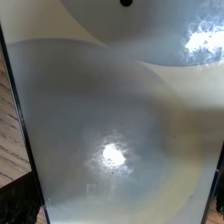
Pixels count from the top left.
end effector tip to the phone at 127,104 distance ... 4 cm
